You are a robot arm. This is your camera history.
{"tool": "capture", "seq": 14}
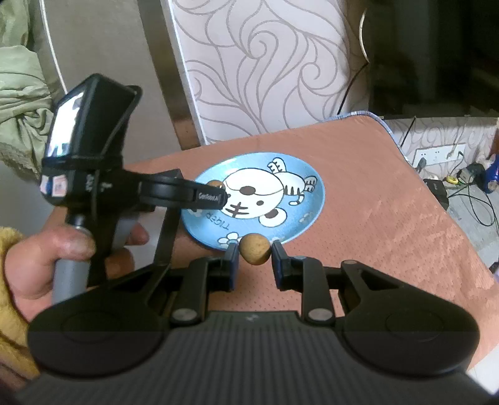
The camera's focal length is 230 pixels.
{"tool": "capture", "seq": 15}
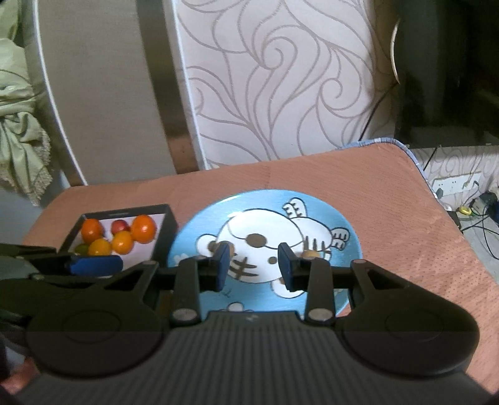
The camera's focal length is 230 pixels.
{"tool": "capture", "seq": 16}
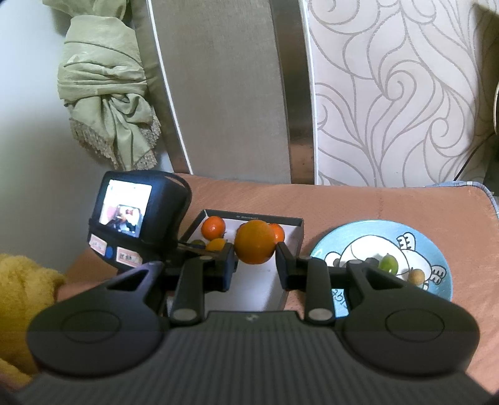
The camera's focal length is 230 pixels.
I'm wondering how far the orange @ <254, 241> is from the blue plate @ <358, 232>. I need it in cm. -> approximately 24.7 cm
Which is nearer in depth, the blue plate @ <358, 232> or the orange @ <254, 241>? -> the orange
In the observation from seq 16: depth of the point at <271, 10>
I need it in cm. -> approximately 33.8 cm
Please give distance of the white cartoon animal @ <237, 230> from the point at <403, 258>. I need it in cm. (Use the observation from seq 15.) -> approximately 21.7 cm
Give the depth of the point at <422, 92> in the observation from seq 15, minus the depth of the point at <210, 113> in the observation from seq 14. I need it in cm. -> -21.5 cm
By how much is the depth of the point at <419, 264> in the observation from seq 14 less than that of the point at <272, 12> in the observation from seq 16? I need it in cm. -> 12.0 cm
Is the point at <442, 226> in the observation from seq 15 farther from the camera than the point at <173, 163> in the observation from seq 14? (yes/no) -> no
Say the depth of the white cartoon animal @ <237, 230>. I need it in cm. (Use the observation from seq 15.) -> approximately 29.8 cm
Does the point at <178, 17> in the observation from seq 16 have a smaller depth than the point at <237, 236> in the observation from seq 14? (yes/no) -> no
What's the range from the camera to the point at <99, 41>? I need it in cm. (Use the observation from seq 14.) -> approximately 37.7 cm
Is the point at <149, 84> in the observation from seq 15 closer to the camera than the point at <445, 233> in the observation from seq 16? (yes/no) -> no
